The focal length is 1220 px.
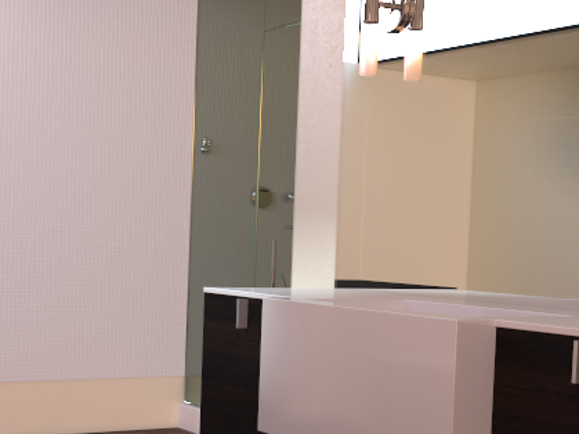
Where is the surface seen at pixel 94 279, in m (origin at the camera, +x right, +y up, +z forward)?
(-0.93, -0.30, 5.88)

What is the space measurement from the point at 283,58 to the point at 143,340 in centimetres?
158

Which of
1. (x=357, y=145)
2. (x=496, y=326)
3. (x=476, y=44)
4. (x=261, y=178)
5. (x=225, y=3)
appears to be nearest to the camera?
(x=496, y=326)

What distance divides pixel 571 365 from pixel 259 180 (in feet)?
12.5

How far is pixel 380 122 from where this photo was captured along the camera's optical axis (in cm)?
288

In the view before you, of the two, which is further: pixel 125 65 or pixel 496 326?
pixel 125 65

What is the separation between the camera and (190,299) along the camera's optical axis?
610cm

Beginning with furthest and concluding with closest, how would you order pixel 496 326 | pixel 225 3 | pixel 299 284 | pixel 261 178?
pixel 225 3 → pixel 261 178 → pixel 299 284 → pixel 496 326

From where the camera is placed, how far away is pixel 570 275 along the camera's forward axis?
7.56ft

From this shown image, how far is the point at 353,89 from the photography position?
2.99 meters

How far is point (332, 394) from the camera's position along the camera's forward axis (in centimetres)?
219

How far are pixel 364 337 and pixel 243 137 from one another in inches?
143

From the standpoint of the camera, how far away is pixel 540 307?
2.37 m

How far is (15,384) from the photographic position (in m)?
5.69

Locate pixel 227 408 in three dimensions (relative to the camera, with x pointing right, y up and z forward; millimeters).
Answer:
(-138, -425, 2707)

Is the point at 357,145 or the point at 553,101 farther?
the point at 357,145

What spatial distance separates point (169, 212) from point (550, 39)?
3851 mm

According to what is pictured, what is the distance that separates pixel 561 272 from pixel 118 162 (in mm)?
3869

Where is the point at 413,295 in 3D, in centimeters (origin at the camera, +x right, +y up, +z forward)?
(28, -18, 273)

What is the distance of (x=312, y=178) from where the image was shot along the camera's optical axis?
315cm

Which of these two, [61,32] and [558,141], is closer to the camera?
[558,141]

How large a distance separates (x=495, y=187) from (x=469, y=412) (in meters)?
0.72

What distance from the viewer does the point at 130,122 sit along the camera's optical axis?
5978 mm
